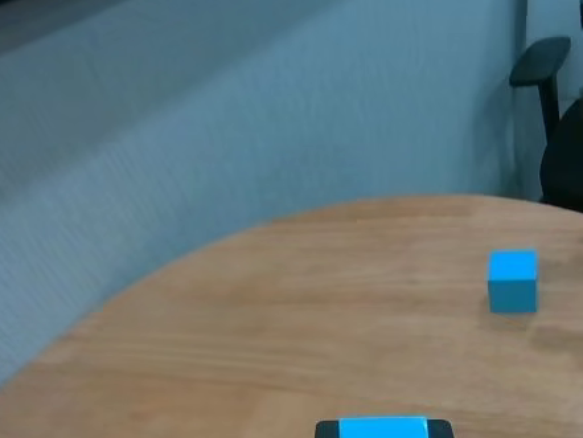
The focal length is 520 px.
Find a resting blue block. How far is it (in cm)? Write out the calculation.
Location: (513, 270)
Edges: (512, 250), (512, 312)
Size in pixels = 312 - 250 = 62 px
Real size: about 4.1 cm
Depth = focal length * real size / size in pixels = 520 * 4.1 / 62 = 34.4 cm
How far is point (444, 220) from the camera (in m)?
0.45
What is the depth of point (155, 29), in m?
0.48
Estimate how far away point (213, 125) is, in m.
0.56
